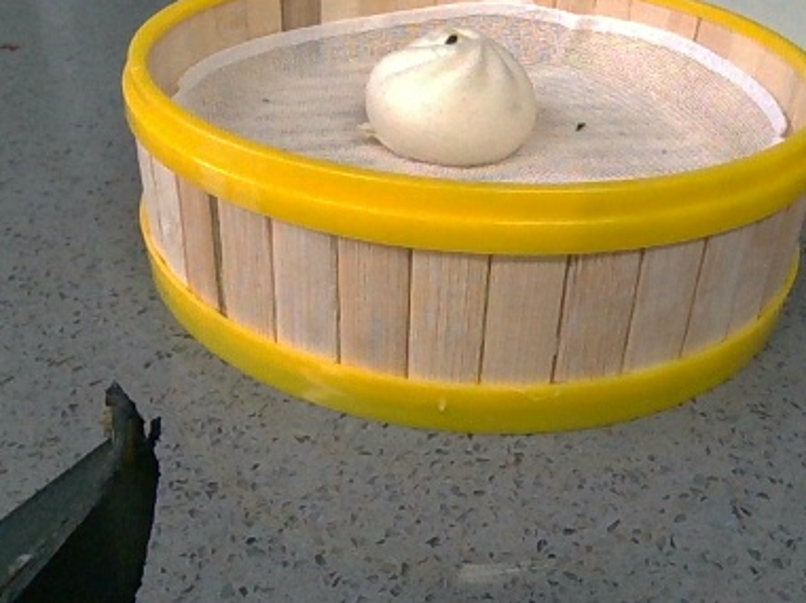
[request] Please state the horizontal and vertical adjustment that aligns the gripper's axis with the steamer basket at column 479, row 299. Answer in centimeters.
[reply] right 0.4 and down 3.0
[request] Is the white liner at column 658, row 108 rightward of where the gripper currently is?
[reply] yes
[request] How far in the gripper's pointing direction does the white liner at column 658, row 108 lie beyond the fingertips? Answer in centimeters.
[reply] 23.9
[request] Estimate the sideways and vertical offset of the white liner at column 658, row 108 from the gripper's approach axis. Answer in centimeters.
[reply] right 8.3 and down 3.7
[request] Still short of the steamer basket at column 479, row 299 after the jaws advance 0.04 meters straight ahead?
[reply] yes
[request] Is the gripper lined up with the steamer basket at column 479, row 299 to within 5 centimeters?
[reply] yes
